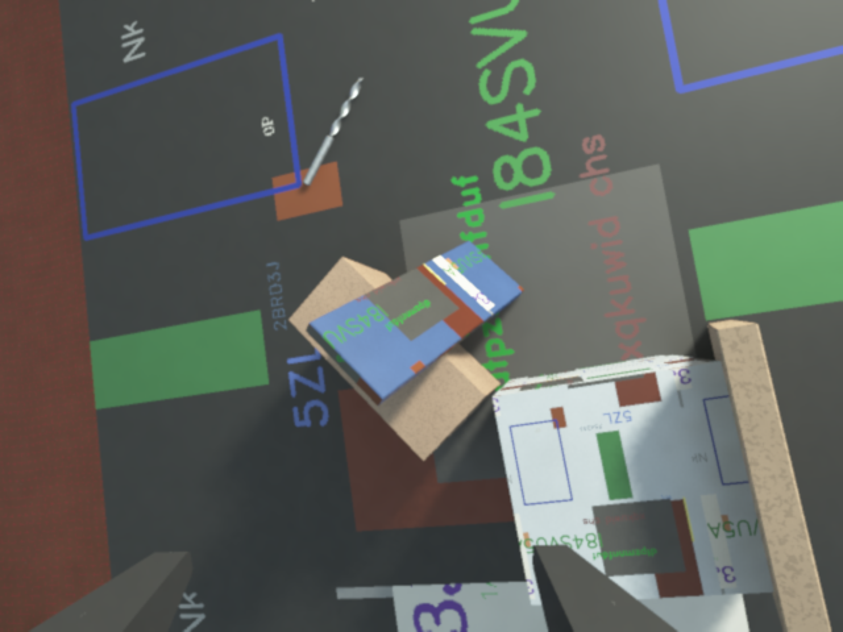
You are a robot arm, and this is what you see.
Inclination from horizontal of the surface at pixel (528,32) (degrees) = 0 deg
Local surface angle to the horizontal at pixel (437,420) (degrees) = 0 deg
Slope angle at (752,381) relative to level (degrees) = 14 deg
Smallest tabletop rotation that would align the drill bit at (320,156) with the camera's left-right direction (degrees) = 60 deg
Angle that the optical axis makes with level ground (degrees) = 75 deg
